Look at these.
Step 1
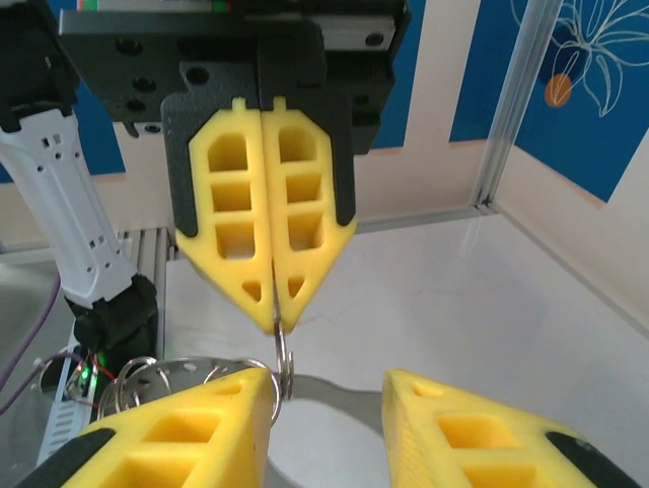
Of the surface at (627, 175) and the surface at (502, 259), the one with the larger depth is the surface at (502, 259).
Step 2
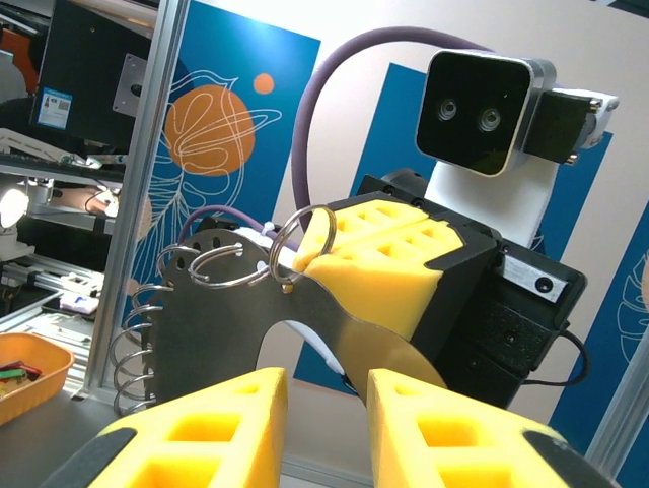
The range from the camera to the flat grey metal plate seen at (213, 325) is 12 centimetres.
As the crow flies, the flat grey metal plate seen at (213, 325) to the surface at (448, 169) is 12 centimetres.
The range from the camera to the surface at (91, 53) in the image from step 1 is 11 centimetres.
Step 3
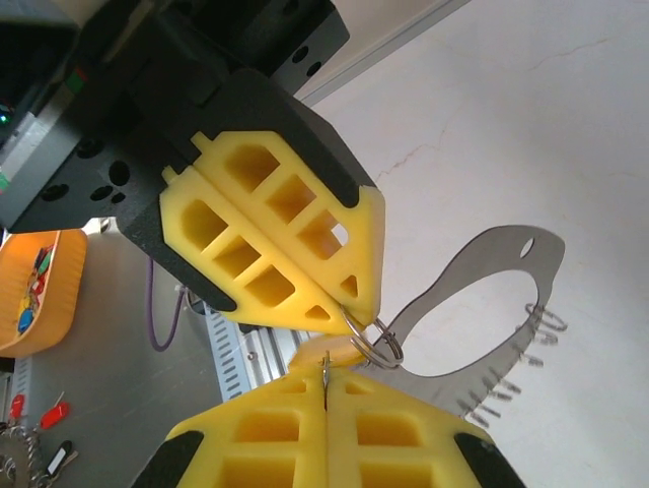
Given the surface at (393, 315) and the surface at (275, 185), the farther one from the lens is the surface at (393, 315).
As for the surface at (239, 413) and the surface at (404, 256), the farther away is the surface at (404, 256).
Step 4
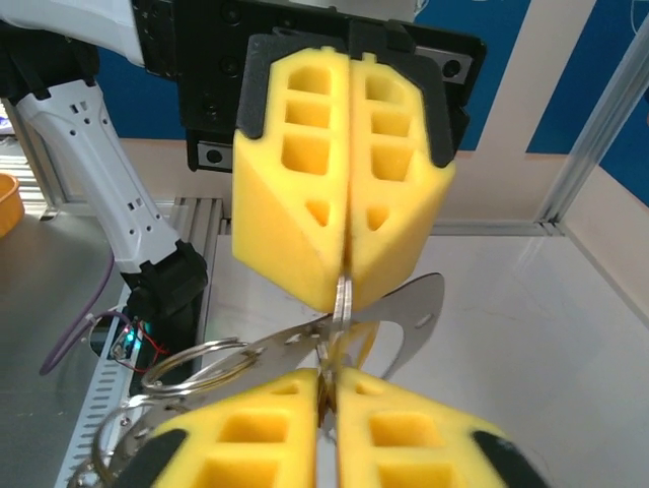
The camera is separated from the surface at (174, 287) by 45 centimetres.
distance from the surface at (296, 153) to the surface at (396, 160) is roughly 2 centimetres
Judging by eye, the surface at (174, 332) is 50 centimetres from the camera.
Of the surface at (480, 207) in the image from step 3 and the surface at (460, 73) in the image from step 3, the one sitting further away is the surface at (460, 73) in the image from step 3.
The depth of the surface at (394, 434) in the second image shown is 6 centimetres.
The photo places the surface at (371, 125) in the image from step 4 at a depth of 9 centimetres.
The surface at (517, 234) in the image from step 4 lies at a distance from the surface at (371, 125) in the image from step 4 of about 86 centimetres.
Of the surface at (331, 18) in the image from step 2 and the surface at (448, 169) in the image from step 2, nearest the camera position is the surface at (448, 169) in the image from step 2.
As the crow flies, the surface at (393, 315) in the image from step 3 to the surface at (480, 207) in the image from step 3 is 16 centimetres.
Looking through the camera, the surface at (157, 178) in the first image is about 72 centimetres away.
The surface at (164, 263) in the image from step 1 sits 71 centimetres from the camera.
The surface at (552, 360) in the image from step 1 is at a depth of 57 centimetres.
